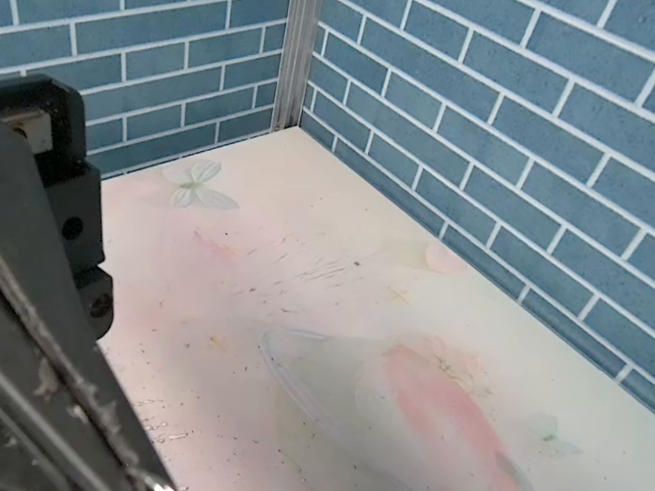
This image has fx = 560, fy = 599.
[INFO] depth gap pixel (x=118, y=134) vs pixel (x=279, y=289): 0.124 m.
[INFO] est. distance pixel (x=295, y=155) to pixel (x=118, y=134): 0.251 m.
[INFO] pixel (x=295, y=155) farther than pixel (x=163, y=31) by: 0.118 m.
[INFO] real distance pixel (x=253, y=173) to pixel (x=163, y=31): 0.203 m.
